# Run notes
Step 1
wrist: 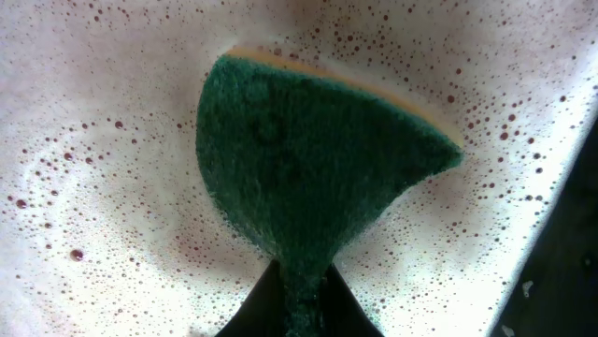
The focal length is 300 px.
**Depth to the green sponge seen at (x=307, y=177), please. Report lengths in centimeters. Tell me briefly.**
That's 8.3 centimetres.

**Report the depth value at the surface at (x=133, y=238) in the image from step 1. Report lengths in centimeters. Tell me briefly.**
I'd estimate 9.7 centimetres.

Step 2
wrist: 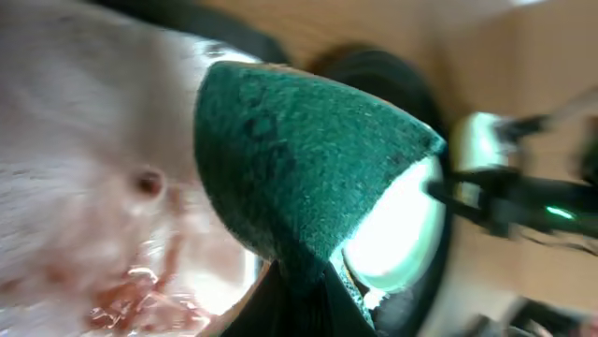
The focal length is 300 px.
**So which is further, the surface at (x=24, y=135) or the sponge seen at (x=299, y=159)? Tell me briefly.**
The surface at (x=24, y=135) is more distant.

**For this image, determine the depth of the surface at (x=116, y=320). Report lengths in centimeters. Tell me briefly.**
Somewhere near 17.4 centimetres.

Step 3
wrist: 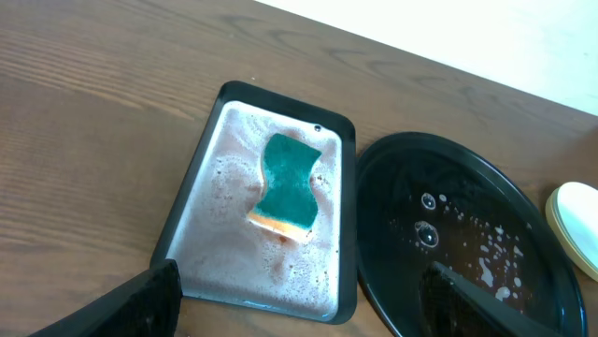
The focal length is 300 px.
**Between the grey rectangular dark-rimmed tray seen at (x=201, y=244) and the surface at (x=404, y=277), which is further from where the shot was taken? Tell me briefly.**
That would be the surface at (x=404, y=277).

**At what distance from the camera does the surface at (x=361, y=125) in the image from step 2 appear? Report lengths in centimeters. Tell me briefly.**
8.8 centimetres.

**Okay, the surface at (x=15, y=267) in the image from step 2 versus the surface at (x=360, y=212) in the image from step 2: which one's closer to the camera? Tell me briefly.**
Looks like the surface at (x=360, y=212) in the image from step 2.

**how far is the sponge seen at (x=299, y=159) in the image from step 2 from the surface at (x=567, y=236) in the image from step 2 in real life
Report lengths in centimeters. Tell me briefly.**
About 37.5 centimetres, straight-line.

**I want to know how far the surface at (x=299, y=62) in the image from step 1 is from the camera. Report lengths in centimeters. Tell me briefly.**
Estimated at 8.2 centimetres.

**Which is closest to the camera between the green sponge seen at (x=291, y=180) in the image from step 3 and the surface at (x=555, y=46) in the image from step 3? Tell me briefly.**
The green sponge seen at (x=291, y=180) in the image from step 3, I think.

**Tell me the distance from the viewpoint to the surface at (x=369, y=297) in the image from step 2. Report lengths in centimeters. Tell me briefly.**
The camera is 35.2 centimetres from the surface at (x=369, y=297) in the image from step 2.

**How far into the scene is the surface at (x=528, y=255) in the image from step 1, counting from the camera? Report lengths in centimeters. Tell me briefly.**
Depth: 10.0 centimetres.

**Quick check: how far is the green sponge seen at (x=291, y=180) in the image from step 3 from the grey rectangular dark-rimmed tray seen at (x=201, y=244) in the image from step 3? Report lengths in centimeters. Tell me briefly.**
I get 11.6 centimetres.

